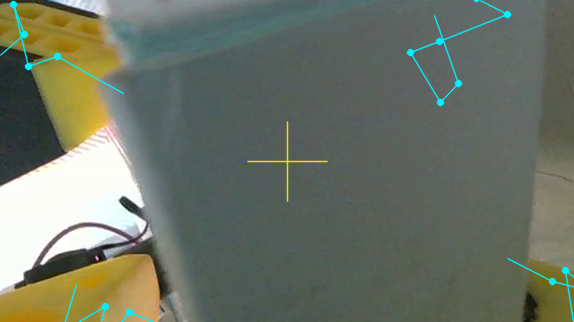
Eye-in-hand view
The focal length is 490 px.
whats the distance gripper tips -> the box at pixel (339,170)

1.9 in.

